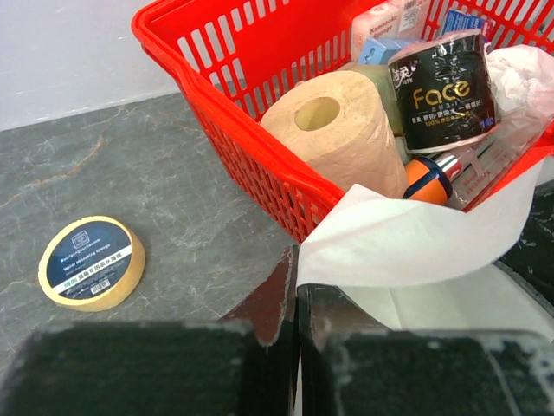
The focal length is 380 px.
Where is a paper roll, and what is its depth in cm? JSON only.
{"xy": [326, 119], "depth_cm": 32.6}
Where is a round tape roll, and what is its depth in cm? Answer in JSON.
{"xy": [92, 262], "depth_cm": 41.8}
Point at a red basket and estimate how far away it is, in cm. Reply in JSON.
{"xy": [263, 43], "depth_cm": 41.4}
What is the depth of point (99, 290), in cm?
40.3
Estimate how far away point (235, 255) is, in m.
0.463
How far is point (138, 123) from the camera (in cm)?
56.9
